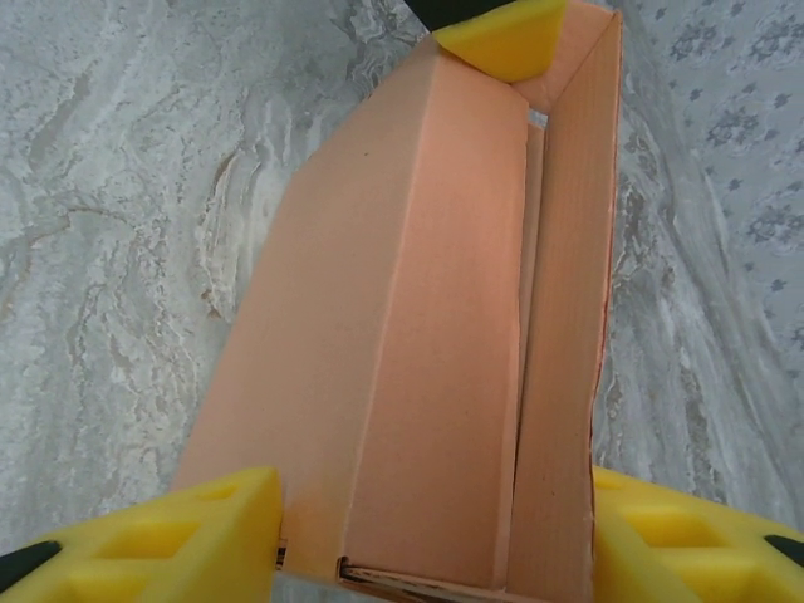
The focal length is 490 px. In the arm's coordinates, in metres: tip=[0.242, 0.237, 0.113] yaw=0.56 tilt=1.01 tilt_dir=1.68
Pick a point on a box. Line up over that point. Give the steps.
Box: pixel (411, 358)
Where the gripper would land: (409, 487)
Error right in the image ≈ -0.001 m
Error up in the image ≈ 0.024 m
Image right, in the arm's axes = (cos(yaw), sin(yaw)) = (cos(0.56), sin(0.56)) = (0.847, 0.531)
Image up, in the arm's axes = (-sin(yaw), cos(yaw)) = (-0.531, 0.847)
Move = error right * image right + error up * image up = -0.001 * (0.847, 0.531) + 0.024 * (-0.531, 0.847) = (-0.014, 0.020) m
Target = tip + move = (0.242, 0.237) + (-0.014, 0.020) = (0.228, 0.257) m
Length of the move = sqrt((-0.014)^2 + 0.020^2) = 0.024 m
Already lined up (within 0.02 m)? 0.024 >= 0.02, so no
